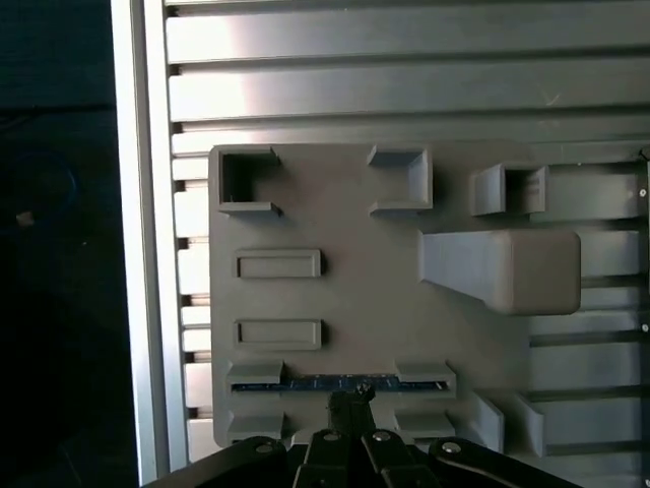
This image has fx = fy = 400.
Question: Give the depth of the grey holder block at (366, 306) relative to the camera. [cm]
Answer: 27.2 cm

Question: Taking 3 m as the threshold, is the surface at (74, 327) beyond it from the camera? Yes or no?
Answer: no

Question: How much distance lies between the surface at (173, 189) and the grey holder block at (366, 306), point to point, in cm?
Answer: 15.5 cm

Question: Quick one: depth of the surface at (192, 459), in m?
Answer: 0.281 m

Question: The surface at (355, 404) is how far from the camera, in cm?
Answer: 15.3 cm

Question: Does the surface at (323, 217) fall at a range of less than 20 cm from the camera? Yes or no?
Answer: no

